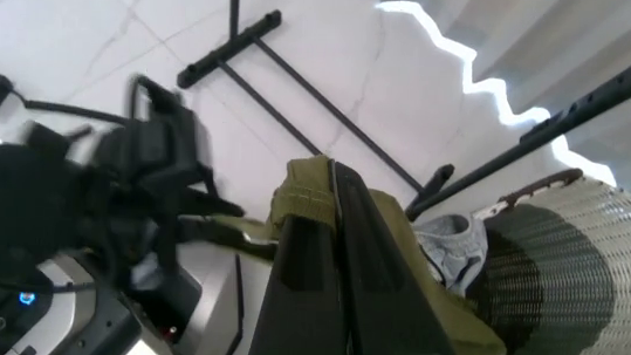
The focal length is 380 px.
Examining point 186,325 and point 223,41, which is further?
point 223,41

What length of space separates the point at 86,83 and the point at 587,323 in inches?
52.06

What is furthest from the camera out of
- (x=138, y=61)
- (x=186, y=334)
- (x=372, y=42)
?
(x=372, y=42)

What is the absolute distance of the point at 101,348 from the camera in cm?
39.1

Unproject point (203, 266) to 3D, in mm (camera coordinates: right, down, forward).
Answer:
(-201, 158, 661)

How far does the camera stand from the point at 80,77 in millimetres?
1008

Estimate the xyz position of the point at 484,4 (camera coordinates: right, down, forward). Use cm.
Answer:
(51.9, -53.7, 121.1)

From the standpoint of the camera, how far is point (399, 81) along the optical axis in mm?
1262

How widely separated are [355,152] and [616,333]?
2.294 feet

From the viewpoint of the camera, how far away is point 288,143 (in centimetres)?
108.6

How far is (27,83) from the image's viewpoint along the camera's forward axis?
95.1cm

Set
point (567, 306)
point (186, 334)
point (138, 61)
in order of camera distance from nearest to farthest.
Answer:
1. point (186, 334)
2. point (567, 306)
3. point (138, 61)

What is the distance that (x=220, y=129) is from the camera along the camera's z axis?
105.2cm

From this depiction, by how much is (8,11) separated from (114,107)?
0.435 metres

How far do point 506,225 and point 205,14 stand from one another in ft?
3.425

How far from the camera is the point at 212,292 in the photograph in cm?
64.9

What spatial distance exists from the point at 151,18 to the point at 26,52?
0.354 m

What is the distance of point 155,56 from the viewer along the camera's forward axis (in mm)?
1090

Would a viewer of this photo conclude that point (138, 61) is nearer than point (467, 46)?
Yes

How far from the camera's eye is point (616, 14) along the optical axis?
98.7 centimetres

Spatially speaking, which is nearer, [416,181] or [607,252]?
[607,252]

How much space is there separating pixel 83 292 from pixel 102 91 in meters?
0.779

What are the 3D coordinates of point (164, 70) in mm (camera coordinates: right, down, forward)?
(-441, -309, 1081)
